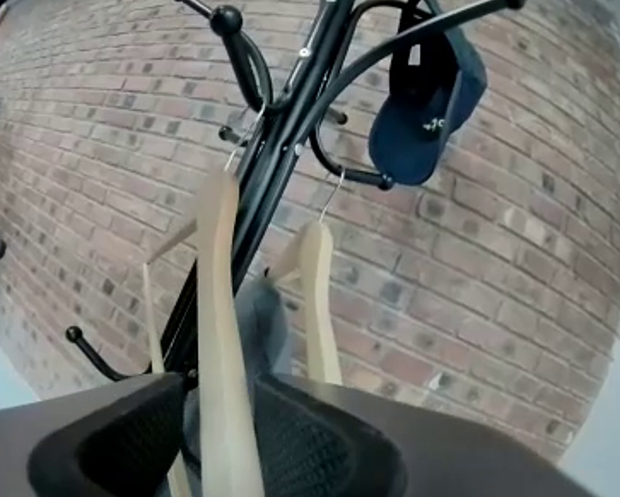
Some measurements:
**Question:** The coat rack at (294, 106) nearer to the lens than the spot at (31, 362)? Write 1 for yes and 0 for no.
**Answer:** 1

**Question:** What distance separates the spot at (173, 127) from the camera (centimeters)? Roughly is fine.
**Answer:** 56 cm

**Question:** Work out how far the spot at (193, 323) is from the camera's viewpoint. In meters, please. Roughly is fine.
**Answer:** 0.23 m

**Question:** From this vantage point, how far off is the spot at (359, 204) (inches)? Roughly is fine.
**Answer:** 21 in

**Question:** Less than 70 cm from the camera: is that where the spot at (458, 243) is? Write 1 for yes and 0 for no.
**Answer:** 1

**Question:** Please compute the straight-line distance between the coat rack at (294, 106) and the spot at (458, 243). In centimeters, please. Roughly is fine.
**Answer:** 44 cm

